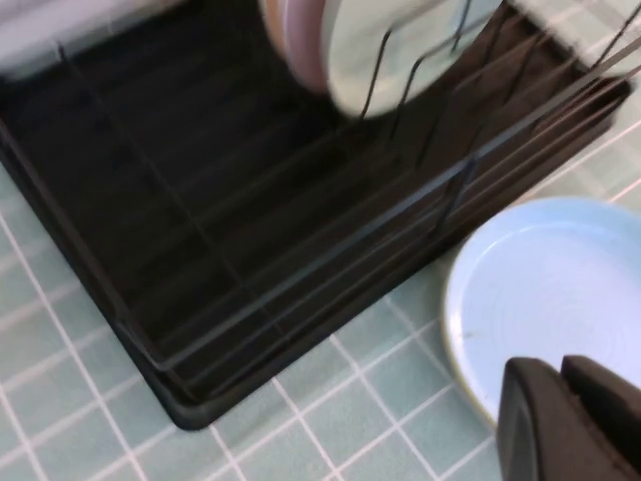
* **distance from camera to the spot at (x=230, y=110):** 50.3 centimeters
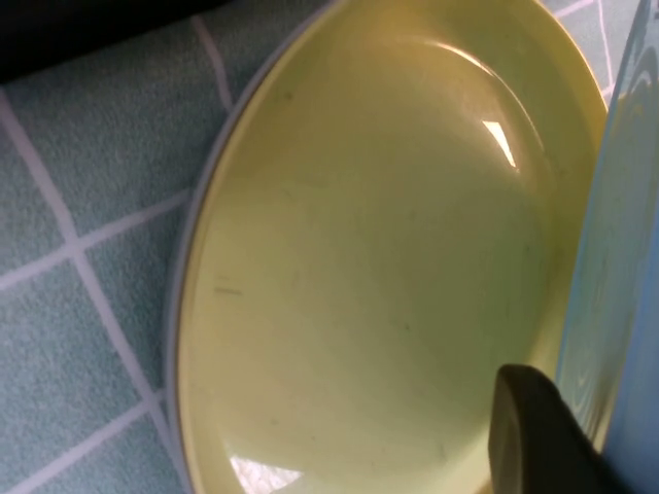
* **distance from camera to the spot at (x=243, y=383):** 16.3 centimeters
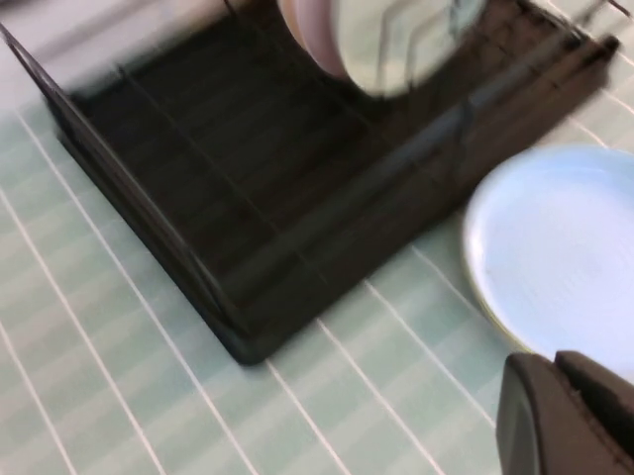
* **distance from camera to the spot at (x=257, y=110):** 56.6 centimeters
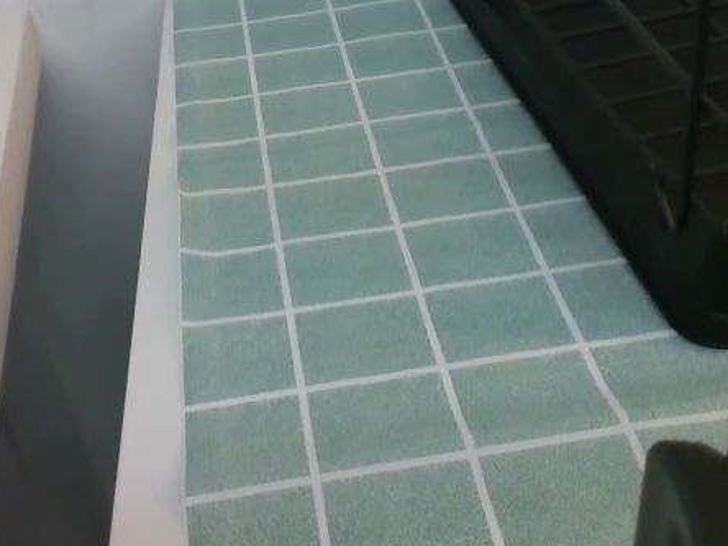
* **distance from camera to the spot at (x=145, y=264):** 40.6 centimeters
